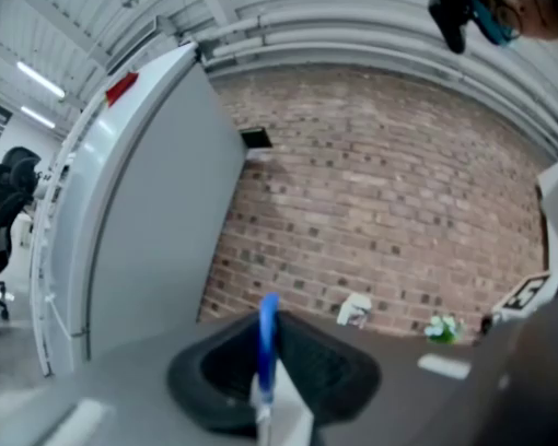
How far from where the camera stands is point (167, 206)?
0.422m

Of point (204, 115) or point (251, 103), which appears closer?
point (204, 115)

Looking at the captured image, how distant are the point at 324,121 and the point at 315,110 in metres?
0.110

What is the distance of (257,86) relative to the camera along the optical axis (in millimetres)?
1063

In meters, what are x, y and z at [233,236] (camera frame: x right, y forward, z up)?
(-0.218, 0.770, -0.065)

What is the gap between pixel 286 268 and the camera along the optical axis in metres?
0.681

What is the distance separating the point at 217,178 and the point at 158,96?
1.180 ft

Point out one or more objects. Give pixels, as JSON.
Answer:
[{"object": "blue handle", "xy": [267, 343]}]

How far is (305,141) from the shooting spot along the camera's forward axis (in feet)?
2.712

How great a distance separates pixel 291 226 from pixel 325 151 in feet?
1.386

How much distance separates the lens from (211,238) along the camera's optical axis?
0.665m

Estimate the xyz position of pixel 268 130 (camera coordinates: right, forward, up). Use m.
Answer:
(-0.056, 0.903, 0.546)

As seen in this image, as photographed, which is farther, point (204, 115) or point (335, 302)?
point (335, 302)

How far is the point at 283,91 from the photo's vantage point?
0.983 m

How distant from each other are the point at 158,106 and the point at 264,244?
62.5 cm

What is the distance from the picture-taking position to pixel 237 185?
84.3 centimetres

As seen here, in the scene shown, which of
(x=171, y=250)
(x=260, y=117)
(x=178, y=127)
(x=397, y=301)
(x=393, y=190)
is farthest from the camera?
(x=260, y=117)

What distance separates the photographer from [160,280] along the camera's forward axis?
1.395 ft
